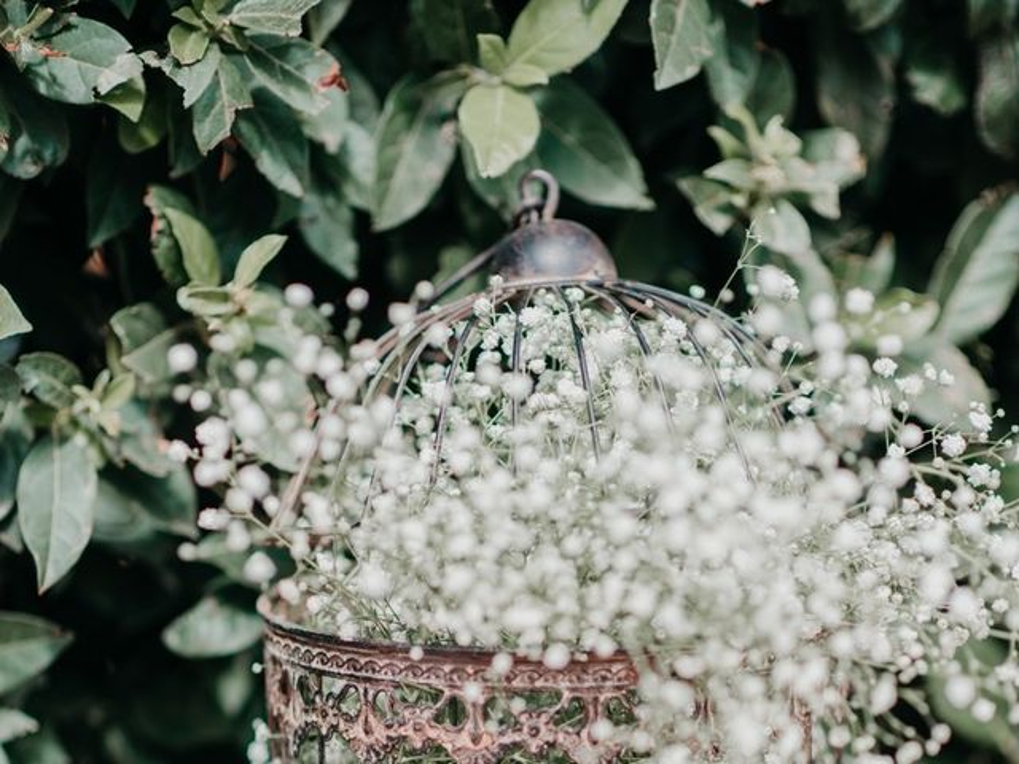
The green leaf near (56, 505), length end to end? Round it. Say it as you would aloud. Answer: Six centimetres
distance from camera to the cage top cap? Round it. Say it as you would aloud. Answer: Seventy centimetres
distance from camera to the cage dome near (566, 352)? Round it. Say it as you would aloud. Answer: Sixty-six centimetres
Does the cage top cap stretch wider than 9 centimetres? Answer: No
the green leaf near (56, 505), width
Round it. Say it as you would aloud. Answer: Three centimetres
